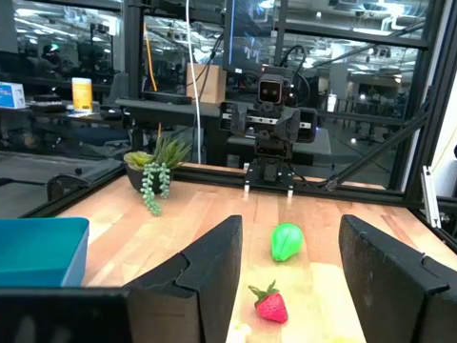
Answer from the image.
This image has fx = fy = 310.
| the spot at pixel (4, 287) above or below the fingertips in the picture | Below |
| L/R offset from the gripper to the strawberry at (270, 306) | Left 0.1 inches |
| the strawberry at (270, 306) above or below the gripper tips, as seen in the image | Below |
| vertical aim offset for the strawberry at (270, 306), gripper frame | Down 7.7 inches |
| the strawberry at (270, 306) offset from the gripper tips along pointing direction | 6.8 inches |
